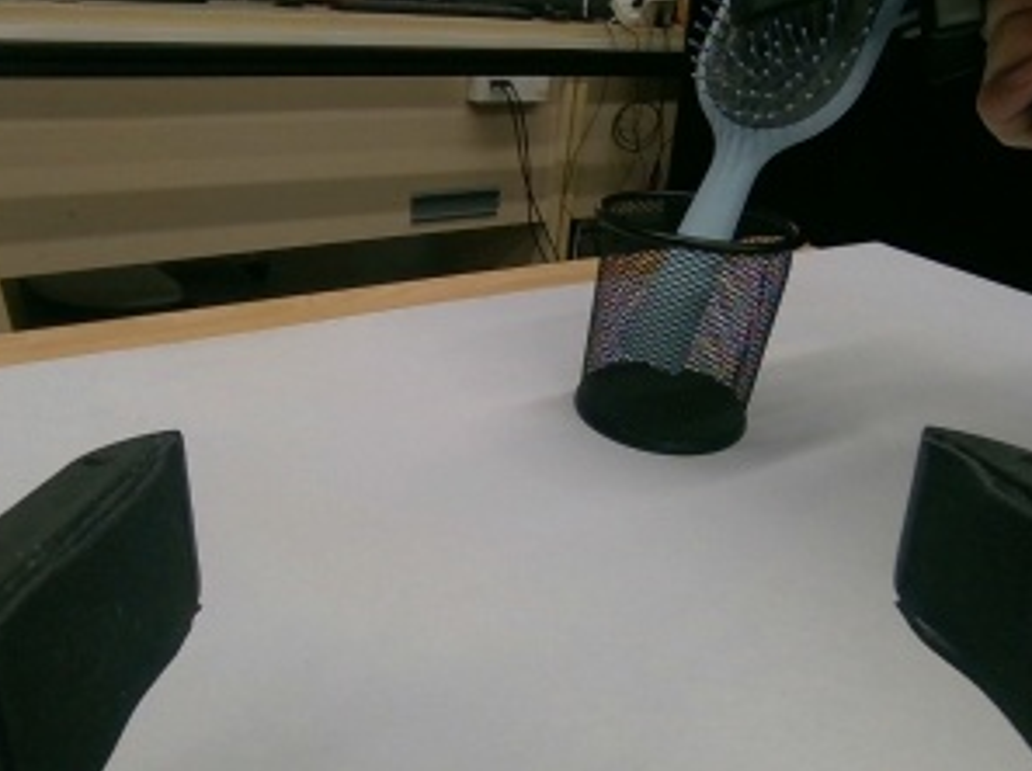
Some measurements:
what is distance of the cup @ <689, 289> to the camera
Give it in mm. 305 millimetres or so.
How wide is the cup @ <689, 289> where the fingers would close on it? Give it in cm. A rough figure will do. 7 centimetres, roughly.
